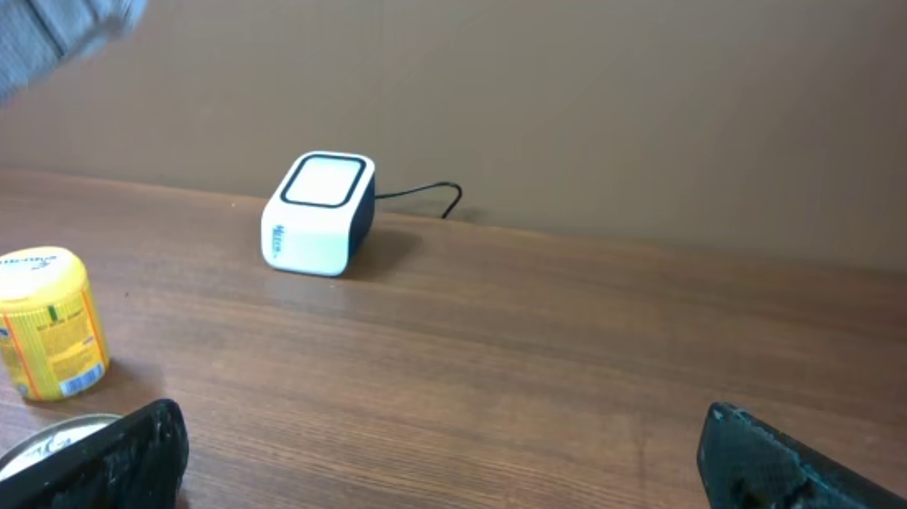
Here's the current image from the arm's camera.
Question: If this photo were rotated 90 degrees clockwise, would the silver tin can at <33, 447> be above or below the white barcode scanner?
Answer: above

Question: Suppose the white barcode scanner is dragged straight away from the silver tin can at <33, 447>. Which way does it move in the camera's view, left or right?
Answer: right

